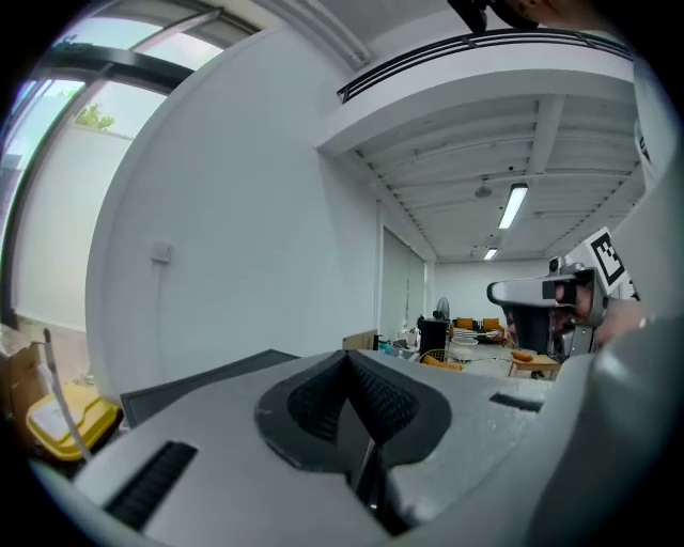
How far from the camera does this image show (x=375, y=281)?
2000mm

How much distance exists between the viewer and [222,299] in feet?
2.454

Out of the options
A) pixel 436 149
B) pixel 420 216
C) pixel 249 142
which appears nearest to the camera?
pixel 249 142

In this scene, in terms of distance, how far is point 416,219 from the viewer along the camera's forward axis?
9.806 feet

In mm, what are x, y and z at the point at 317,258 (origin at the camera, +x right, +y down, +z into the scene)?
(-200, -106, 1280)

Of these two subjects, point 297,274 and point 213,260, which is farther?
point 297,274

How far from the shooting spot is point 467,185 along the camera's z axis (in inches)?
67.66

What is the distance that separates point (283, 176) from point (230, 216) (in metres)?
0.494

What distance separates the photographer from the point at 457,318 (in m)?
4.809

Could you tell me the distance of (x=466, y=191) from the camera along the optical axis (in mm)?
1851

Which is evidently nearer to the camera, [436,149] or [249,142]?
[249,142]

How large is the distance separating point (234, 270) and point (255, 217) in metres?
0.349

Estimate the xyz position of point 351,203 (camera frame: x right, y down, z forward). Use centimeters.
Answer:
(8.6, -72.2, 164.2)

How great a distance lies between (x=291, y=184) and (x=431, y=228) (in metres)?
3.201

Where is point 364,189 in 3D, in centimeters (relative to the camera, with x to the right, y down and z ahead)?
(27.3, -101.8, 187.6)

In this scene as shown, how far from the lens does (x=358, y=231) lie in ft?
5.696

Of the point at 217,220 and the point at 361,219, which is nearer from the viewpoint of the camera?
the point at 217,220

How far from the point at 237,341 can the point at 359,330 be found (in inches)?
48.43

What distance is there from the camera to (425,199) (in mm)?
2256

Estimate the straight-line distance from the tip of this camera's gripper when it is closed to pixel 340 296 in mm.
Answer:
1380

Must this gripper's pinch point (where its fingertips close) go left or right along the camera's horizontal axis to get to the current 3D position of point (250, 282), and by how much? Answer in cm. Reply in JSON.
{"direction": "left", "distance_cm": 55.0}

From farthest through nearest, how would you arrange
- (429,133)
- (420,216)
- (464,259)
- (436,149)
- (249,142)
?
(464,259) → (420,216) → (436,149) → (429,133) → (249,142)

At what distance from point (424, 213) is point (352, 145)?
2044 mm

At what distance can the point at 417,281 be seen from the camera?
14.240ft

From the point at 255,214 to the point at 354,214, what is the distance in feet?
3.453

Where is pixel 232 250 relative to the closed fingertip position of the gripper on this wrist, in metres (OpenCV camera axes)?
(-0.623, -0.169, 0.685)

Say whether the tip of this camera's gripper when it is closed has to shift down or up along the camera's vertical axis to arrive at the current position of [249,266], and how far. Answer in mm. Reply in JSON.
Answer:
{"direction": "up", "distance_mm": 81}
